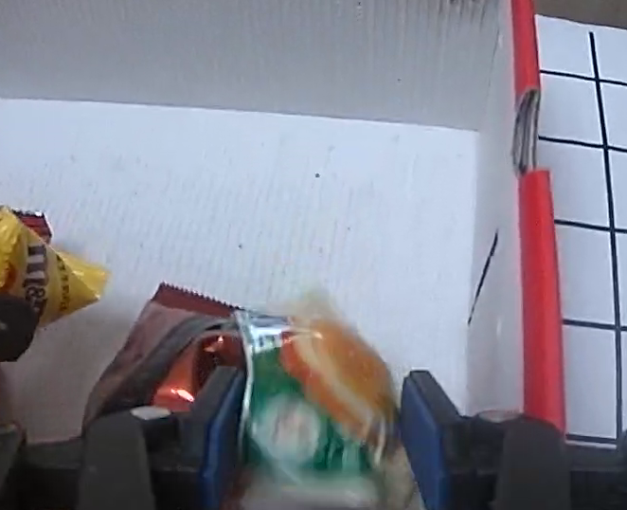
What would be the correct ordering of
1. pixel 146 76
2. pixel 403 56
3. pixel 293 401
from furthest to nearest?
pixel 146 76
pixel 403 56
pixel 293 401

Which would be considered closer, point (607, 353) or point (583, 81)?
point (607, 353)

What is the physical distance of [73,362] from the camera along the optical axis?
25.5 cm

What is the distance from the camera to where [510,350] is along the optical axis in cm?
15.6

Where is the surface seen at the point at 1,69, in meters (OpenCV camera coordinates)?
(-0.155, -0.090, 0.316)

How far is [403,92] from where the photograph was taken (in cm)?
29.5

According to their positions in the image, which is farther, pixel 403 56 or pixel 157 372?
pixel 403 56

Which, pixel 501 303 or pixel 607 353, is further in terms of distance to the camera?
pixel 607 353

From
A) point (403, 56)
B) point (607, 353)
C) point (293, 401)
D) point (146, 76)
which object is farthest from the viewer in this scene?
point (146, 76)

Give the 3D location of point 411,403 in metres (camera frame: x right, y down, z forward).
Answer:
(0.017, 0.026, 0.119)

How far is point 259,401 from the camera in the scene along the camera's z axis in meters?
0.132

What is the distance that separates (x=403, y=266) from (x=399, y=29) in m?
0.094

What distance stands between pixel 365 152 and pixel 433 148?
1.18 inches

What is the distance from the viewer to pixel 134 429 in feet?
0.301

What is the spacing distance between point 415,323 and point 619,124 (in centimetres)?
14.9

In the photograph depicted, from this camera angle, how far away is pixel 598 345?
0.824ft

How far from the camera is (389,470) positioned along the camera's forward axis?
0.126 meters

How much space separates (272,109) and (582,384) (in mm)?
179

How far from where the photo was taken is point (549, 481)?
7.8 cm

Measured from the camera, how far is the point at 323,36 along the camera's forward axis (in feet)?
0.911

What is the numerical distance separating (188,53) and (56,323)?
0.128 metres

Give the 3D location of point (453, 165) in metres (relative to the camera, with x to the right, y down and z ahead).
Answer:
(0.060, -0.038, 0.298)
